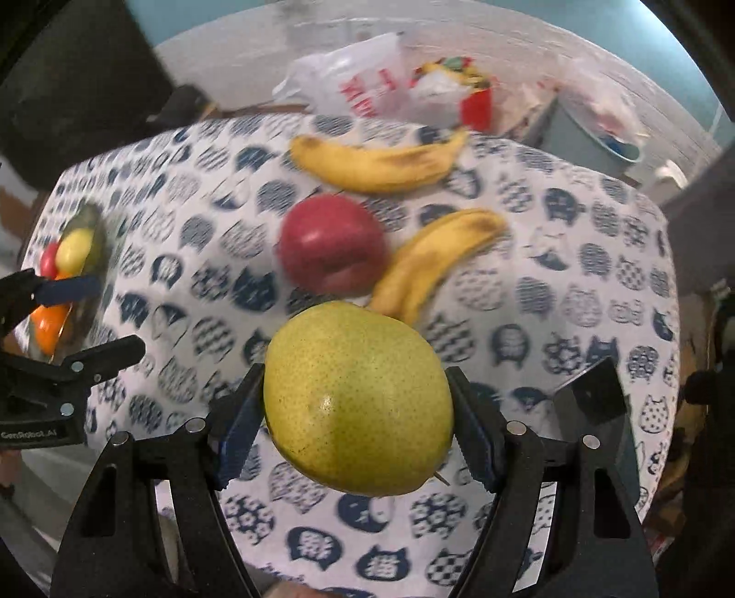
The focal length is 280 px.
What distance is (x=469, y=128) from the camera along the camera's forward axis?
46.9 centimetres

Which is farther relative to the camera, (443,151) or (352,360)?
(443,151)

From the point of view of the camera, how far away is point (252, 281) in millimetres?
222

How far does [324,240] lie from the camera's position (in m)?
0.169

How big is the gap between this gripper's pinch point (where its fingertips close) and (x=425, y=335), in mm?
85

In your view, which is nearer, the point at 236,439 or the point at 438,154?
the point at 236,439

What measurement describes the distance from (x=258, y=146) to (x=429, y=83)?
393 mm

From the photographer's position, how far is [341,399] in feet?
0.268

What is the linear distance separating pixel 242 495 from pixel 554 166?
38.6 cm

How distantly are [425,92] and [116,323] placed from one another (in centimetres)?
59.3

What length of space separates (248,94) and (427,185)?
0.867 meters

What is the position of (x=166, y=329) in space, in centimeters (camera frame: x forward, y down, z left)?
(21.1, 2.8, 16.8)

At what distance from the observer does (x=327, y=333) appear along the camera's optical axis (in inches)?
3.73

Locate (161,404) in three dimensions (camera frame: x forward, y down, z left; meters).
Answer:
(0.192, 0.093, 0.170)

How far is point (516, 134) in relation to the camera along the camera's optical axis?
0.514 m

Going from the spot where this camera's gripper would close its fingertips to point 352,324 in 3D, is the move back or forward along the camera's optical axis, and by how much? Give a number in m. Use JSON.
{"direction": "back", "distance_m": 0.032}

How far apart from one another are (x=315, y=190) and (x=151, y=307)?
18.7 cm

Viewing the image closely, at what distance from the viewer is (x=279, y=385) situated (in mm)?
91

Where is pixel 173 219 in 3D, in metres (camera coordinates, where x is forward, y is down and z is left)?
(0.235, -0.079, 0.182)

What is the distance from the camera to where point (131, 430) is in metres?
0.180

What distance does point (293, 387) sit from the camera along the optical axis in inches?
3.45

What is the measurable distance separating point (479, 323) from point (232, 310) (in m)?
0.195

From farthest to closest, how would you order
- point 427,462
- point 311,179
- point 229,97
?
point 229,97 > point 311,179 > point 427,462

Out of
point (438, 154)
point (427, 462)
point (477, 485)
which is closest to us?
point (427, 462)

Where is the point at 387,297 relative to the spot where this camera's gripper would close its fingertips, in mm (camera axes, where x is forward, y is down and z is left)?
(52, -37, -19)

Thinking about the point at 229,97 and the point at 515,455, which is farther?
the point at 229,97

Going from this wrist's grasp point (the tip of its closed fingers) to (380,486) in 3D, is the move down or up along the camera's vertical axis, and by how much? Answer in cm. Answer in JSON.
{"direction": "down", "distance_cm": 2.6}
